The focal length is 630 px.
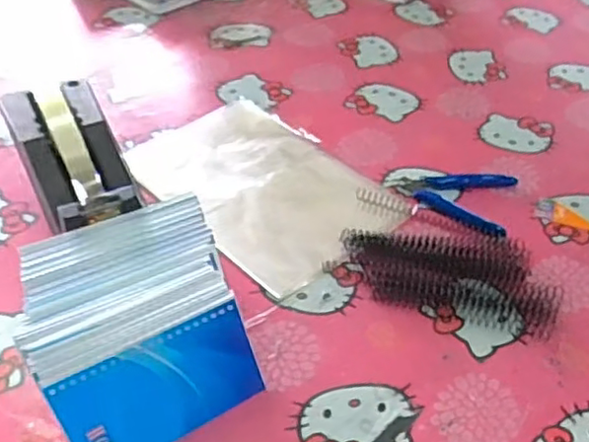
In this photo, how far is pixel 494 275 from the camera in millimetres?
533

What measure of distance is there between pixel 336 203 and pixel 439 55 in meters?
0.329

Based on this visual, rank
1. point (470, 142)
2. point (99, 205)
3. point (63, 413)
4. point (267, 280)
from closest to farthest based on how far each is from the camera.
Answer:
1. point (63, 413)
2. point (99, 205)
3. point (267, 280)
4. point (470, 142)

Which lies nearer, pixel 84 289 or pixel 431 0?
pixel 84 289

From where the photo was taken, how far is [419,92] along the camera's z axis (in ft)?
2.547

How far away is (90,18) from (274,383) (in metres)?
0.658

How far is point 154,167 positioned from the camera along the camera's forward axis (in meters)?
0.669

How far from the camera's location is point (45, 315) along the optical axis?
1.429 ft

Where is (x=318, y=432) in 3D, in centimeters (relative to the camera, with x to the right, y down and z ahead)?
(1.7, 15.2, 44.0)

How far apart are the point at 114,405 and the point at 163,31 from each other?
622mm

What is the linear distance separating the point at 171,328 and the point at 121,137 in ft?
1.159

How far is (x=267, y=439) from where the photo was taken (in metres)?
0.438

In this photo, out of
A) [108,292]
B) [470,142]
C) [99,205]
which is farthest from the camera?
[470,142]

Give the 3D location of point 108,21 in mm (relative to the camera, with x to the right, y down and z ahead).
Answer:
(-245, -262, 937)

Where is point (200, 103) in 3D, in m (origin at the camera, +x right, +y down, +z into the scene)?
(-0.104, -0.131, 0.774)

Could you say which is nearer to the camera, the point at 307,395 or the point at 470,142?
the point at 307,395

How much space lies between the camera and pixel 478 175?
64.1 cm

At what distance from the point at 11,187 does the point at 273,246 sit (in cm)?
27.1

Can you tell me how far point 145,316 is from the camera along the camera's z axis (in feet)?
1.427

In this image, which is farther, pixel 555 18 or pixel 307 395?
pixel 555 18

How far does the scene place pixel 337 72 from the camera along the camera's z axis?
0.818m

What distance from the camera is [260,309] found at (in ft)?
1.744

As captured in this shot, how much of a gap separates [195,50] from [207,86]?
3.82 inches
